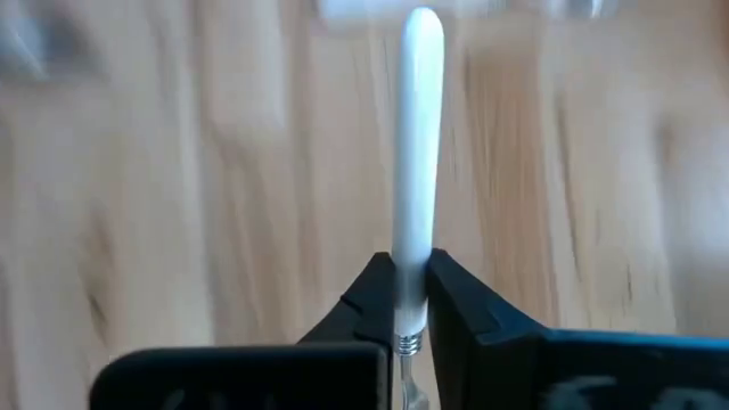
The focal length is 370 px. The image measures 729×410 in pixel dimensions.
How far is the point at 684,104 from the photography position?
188mm

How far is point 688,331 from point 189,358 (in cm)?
22.8

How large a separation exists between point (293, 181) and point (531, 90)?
127 millimetres

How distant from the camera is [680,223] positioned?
182 mm

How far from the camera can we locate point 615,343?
3.5cm

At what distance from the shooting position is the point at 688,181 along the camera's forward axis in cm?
18.4

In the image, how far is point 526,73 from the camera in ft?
0.612

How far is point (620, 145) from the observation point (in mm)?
185

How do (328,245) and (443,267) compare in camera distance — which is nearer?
(443,267)

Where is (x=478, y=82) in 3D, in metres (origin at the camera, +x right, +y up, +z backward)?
(0.054, 0.062, -0.185)

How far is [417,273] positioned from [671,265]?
0.160 m

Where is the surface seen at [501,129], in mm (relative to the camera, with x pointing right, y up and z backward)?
(65, 38, -183)

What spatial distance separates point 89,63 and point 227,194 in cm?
9.5

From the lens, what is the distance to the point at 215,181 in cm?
17.6

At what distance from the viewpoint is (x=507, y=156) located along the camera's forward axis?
0.182 metres

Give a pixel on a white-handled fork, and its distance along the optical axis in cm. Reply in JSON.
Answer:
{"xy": [416, 136], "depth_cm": 8.9}

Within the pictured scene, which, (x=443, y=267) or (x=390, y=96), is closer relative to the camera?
(x=443, y=267)
